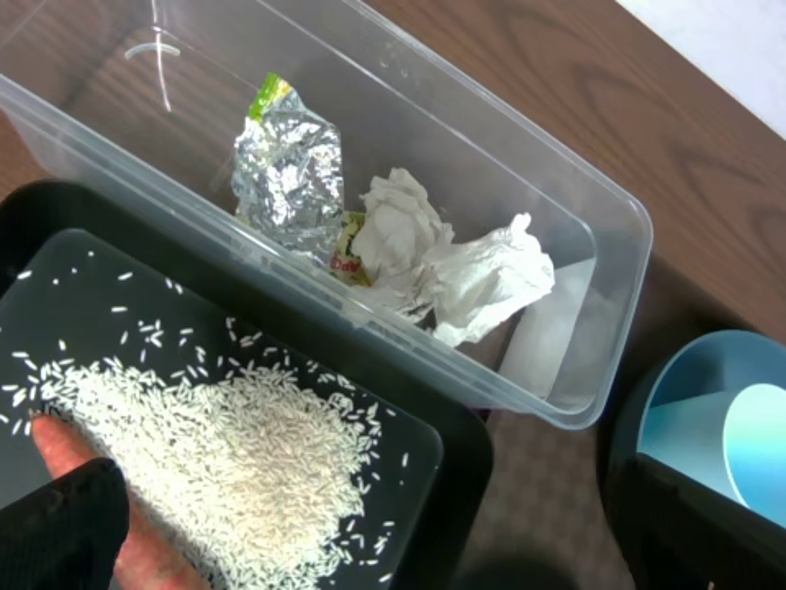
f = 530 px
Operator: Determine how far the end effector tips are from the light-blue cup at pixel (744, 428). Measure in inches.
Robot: Approx. 12.3 inches
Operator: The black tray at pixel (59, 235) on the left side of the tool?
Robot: Yes
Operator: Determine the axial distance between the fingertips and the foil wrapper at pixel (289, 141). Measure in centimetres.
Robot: Approx. 22.1 centimetres
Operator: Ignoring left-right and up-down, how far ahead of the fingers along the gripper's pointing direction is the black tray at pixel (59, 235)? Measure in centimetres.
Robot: Approx. 18.6 centimetres
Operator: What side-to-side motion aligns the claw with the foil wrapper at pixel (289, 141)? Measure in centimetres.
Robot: 4.0 centimetres to the left
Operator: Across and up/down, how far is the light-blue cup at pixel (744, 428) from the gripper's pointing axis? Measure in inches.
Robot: 8.8 inches to the right, 5.3 inches down
